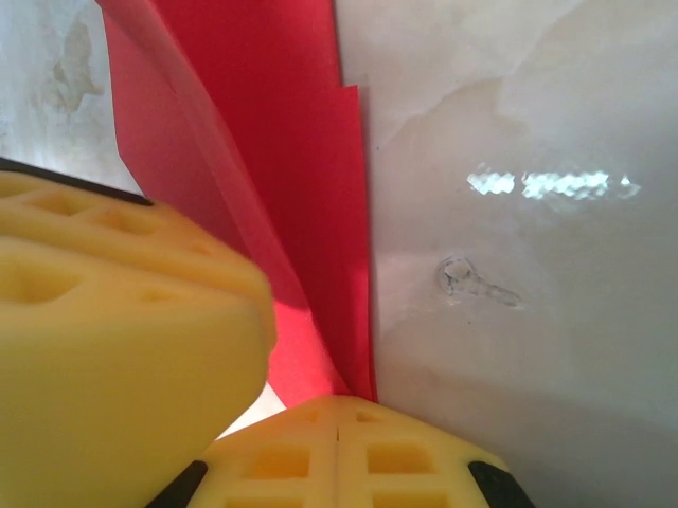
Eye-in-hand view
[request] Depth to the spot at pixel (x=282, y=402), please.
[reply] About 0.106 m from the camera.
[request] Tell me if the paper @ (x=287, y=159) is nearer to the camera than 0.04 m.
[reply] No.
